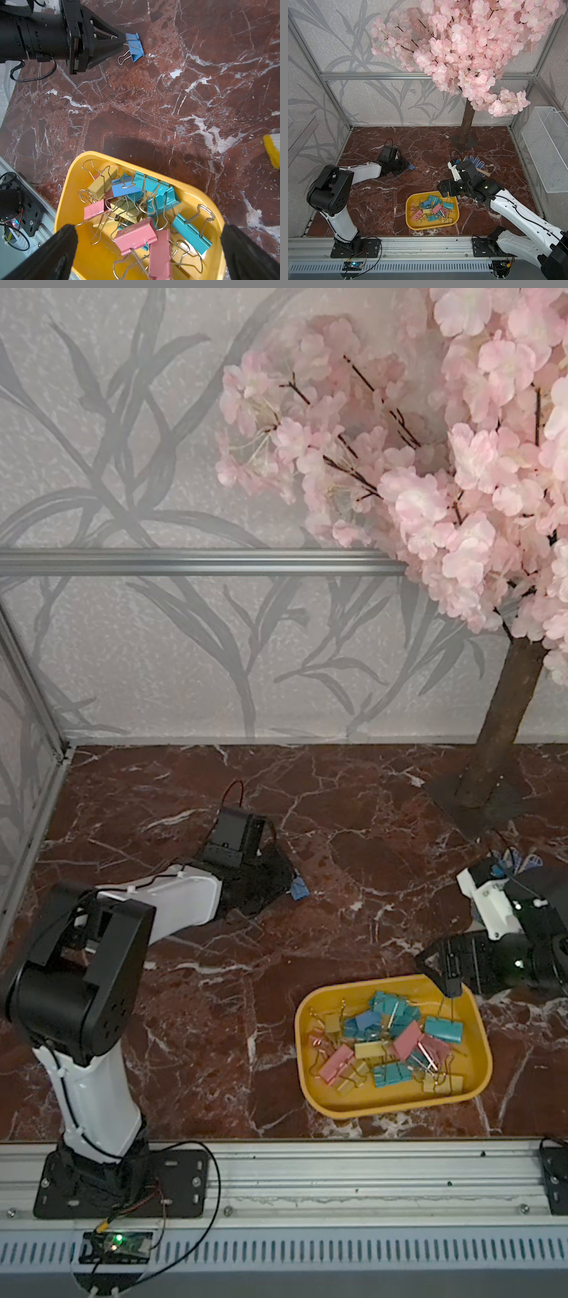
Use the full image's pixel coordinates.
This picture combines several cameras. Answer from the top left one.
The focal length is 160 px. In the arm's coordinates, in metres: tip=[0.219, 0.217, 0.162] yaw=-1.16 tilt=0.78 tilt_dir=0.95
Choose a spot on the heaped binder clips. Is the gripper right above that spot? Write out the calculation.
Heaped binder clips: pixel (140, 213)
Where the gripper would land: (196, 196)
Gap right in the image ≈ -0.082 m
Gap up in the image ≈ -0.025 m
Image right, in the arm's axes = (cos(yaw), sin(yaw)) = (cos(-1.16), sin(-1.16)) = (0.399, -0.917)
Image up, in the arm's axes = (-sin(yaw), cos(yaw)) = (0.917, 0.399)
Move = gap right × image right + gap up × image up = -0.082 × (0.399, -0.917) + (-0.025) × (0.917, 0.399) = (-0.056, 0.065) m
New position = tip + move = (0.219, 0.217) + (-0.056, 0.065) = (0.163, 0.282) m
Distance to move = √((-0.056)² + 0.065²) = 0.086 m
Lined up (within 0.02 m)? 0.086 ≥ 0.02, so no
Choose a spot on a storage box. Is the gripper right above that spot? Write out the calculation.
Storage box: pixel (62, 208)
Where the gripper would land: (196, 196)
Gap right in the image ≈ -0.208 m
Gap up in the image ≈ -0.024 m
Image right, in the arm's axes = (cos(yaw), sin(yaw)) = (cos(-1.16), sin(-1.16)) = (0.399, -0.917)
Image up, in the arm's axes = (-sin(yaw), cos(yaw)) = (0.917, 0.399)
Move = gap right × image right + gap up × image up = -0.208 × (0.399, -0.917) + (-0.024) × (0.917, 0.399) = (-0.105, 0.181) m
New position = tip + move = (0.219, 0.217) + (-0.105, 0.181) = (0.114, 0.398) m
Distance to move = √((-0.105)² + 0.181²) = 0.209 m
Lined up (within 0.02 m)? 0.209 ≥ 0.02, so no
